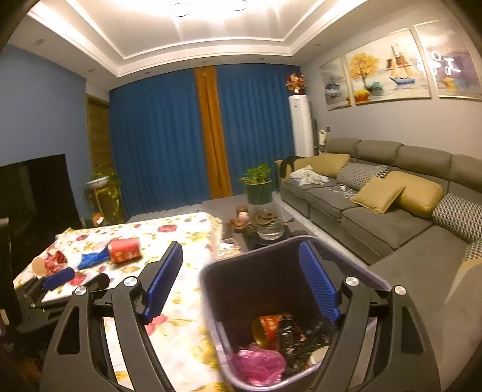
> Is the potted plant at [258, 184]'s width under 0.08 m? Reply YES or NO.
NO.
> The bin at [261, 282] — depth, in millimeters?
330 mm.
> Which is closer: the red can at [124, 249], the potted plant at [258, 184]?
The red can.
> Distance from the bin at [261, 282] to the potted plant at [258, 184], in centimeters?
98.5 cm.
